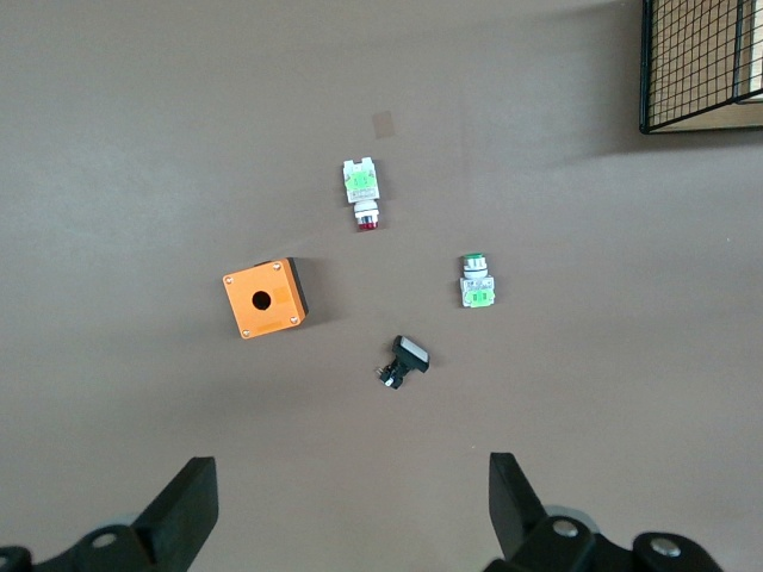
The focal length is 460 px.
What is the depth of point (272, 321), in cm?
52.9
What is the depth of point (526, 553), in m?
0.096
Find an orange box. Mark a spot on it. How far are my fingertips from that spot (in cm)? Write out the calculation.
Where the fingertips would meet: at (356, 465), depth ~ 16.4 cm
Orange box: at (266, 294), depth ~ 53.6 cm
Forward = object depth - fingertip depth = 53.6 - 16.4 = 37.2 cm
Right of the fingertips ~ -12.7 cm
Down from the fingertips ~ -5.8 cm
Total distance = sqrt(forward**2 + right**2 + down**2) = sqrt(37.2**2 + (-12.7)**2 + (-5.8)**2) = 39.7 cm
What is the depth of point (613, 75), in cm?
54.9
